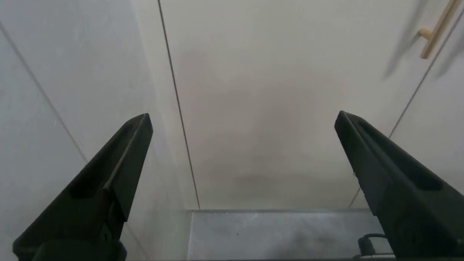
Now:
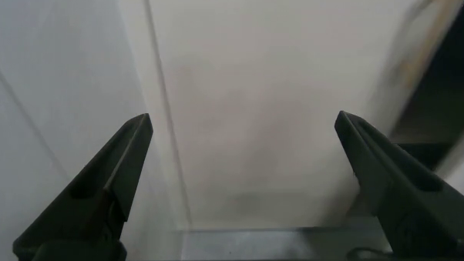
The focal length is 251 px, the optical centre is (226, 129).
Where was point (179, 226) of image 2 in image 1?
[188, 208]
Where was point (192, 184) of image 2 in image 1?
[200, 164]
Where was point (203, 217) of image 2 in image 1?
[211, 198]
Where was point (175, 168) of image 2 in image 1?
[182, 148]
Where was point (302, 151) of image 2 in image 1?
[312, 129]
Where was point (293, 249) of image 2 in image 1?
[302, 232]
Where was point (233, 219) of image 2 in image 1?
[241, 201]
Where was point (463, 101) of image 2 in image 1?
out of view
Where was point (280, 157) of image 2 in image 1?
[289, 135]
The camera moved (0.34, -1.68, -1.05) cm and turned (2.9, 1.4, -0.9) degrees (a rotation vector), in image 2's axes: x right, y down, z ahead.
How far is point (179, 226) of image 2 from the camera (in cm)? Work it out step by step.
Match in image 1: (188, 208)
Lens distortion: small
With the camera's turn undone = (188, 208) rotated by (-2.9, -1.4, 0.9) degrees = (180, 222)
Disparity in y = 222 - 226 = -4 px, too small to triangulate
Depth by eye ~ 66.0 cm
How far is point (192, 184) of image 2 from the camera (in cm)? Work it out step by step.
Match in image 1: (200, 164)
Lens distortion: small
With the camera's turn undone = (200, 164) rotated by (-2.9, -1.4, 0.9) degrees = (193, 177)
Disparity in y = 177 - 184 = -7 px, too small to triangulate
Depth by eye ~ 52.7 cm
